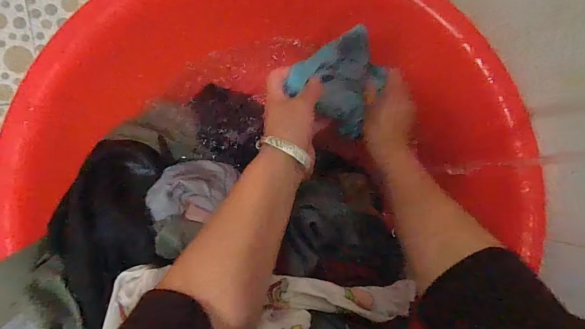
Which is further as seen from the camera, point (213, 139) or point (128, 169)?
point (213, 139)

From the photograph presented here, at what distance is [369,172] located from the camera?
1.306 ft

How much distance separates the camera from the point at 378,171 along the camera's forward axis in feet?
1.287

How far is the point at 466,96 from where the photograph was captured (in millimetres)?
365

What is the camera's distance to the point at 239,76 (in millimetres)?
460

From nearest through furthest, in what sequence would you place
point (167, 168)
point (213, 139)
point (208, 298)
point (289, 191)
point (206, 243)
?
point (208, 298)
point (206, 243)
point (289, 191)
point (167, 168)
point (213, 139)

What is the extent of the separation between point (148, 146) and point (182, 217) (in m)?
0.098

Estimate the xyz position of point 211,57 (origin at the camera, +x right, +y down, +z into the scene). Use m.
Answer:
(-0.109, -0.145, 0.433)

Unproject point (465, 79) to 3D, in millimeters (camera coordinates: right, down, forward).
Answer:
(195, -96, 361)

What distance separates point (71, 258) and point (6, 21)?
15.83 inches

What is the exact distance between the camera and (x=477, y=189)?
36.7 centimetres

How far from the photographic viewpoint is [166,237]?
329 millimetres

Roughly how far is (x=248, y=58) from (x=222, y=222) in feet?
0.908

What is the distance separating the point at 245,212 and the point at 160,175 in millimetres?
169

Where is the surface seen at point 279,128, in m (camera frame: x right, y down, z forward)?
(-0.013, -0.035, 0.315)

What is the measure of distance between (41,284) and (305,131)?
26.9cm

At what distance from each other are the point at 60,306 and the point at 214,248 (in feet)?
0.523

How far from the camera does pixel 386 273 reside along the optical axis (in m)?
0.365

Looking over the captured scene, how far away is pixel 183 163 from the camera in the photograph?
403 mm

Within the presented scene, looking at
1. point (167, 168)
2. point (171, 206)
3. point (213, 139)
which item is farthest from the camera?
point (213, 139)

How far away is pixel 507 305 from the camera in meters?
0.261

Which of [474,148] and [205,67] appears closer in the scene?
[474,148]
